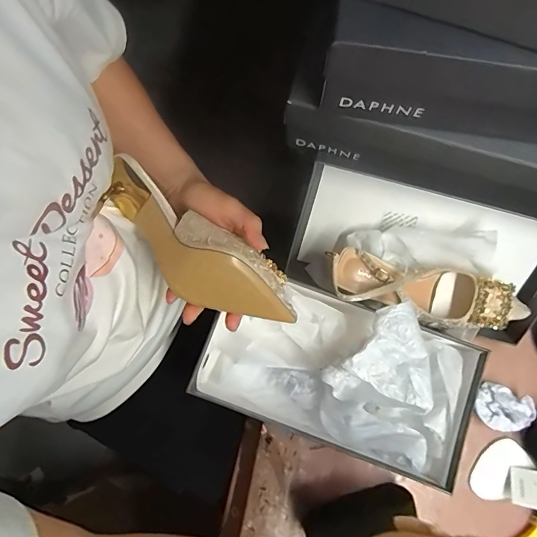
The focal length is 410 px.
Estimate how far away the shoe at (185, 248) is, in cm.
39.5
